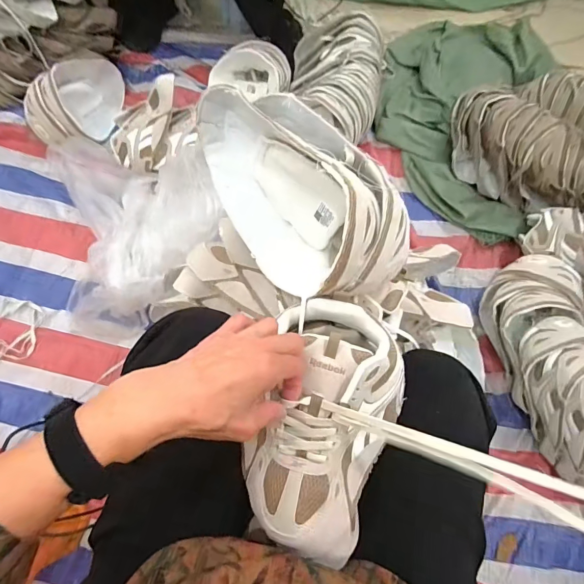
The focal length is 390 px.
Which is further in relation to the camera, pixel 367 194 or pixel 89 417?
pixel 367 194

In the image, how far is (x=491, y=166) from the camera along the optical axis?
927mm

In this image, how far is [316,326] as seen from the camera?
42.4cm

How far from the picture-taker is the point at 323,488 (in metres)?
0.364

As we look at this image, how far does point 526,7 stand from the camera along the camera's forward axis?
1274mm

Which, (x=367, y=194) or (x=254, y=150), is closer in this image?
(x=367, y=194)

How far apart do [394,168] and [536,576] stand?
915 mm

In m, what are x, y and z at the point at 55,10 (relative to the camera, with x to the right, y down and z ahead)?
(-0.553, -0.658, 0.914)

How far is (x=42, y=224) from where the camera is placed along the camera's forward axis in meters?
0.913

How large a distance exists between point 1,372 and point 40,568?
37.3cm

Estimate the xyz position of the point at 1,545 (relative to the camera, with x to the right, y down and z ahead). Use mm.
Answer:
(-171, 149, 231)

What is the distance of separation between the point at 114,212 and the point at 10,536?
2.350 feet

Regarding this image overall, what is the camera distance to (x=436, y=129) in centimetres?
102.0

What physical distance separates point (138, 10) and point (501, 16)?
3.659 feet

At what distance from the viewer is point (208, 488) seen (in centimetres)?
40.0

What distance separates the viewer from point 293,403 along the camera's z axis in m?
0.362

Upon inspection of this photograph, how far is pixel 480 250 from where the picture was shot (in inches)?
36.70

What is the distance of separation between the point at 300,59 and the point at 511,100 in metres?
0.522

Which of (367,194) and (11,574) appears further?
(367,194)

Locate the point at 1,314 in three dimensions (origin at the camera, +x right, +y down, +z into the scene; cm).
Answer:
(-62.1, 4.7, 83.7)

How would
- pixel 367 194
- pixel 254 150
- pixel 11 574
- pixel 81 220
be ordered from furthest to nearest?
pixel 81 220, pixel 254 150, pixel 367 194, pixel 11 574

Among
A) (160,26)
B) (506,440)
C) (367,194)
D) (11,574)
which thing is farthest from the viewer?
(160,26)

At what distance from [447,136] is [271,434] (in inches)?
36.64
